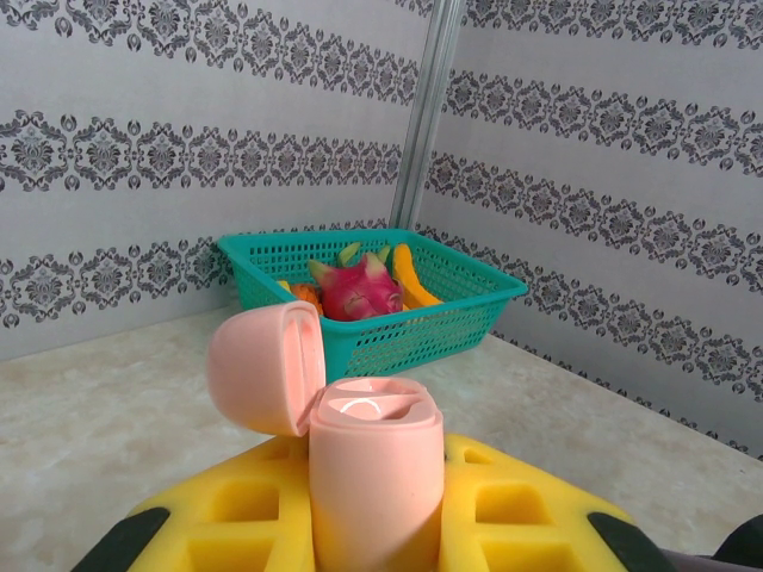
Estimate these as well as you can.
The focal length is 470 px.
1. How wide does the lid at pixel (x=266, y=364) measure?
The breadth of the lid at pixel (x=266, y=364) is about 2.1 cm.
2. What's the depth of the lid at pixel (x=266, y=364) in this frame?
The range from the camera to the lid at pixel (x=266, y=364) is 7.5 cm.
